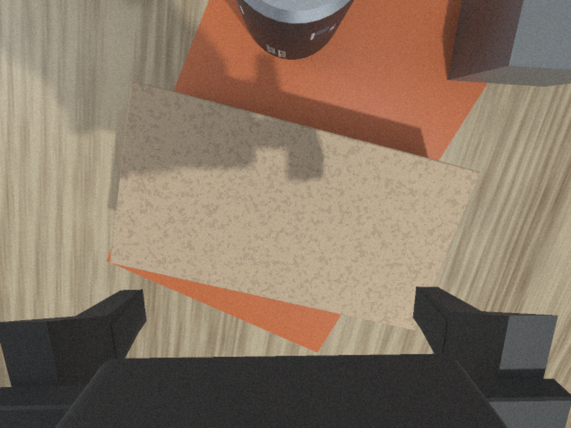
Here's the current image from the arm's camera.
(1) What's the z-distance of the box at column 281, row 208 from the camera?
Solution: around 212 mm
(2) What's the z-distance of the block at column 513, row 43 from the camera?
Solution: around 189 mm
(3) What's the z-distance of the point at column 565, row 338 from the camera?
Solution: around 333 mm
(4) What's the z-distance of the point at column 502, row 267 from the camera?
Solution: around 311 mm
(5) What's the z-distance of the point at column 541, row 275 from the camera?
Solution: around 314 mm
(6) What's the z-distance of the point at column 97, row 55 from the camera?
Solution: around 260 mm
